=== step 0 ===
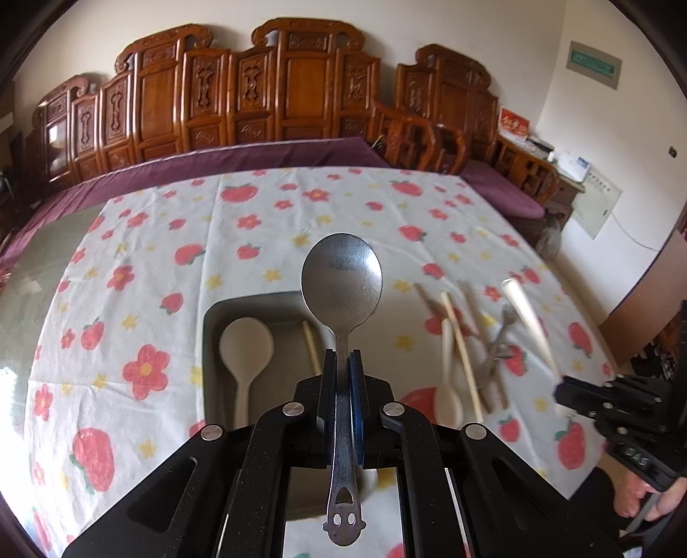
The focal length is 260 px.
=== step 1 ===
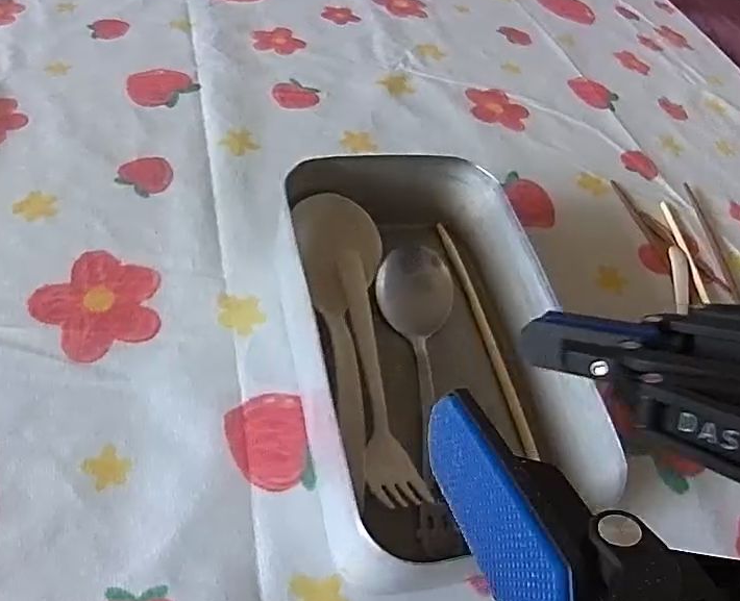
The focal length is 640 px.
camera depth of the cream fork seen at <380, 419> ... 29.8 centimeters
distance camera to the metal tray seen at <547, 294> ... 30.7 centimeters
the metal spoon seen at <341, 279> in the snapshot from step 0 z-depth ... 13.5 centimeters
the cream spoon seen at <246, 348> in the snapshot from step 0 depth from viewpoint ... 25.6 centimeters
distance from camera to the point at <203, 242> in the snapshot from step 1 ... 34.7 centimeters
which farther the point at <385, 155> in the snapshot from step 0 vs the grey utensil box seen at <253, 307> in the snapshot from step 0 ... the point at <385, 155> in the snapshot from step 0
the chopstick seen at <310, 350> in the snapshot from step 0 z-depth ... 28.1 centimeters
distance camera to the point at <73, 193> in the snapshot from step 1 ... 34.8 centimeters
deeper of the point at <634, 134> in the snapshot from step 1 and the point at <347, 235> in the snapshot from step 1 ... the point at <634, 134> in the snapshot from step 1
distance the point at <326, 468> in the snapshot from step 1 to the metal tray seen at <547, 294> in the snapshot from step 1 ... 13.7 centimeters
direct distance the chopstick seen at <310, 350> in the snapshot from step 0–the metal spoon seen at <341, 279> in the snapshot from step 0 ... 16.6 centimeters
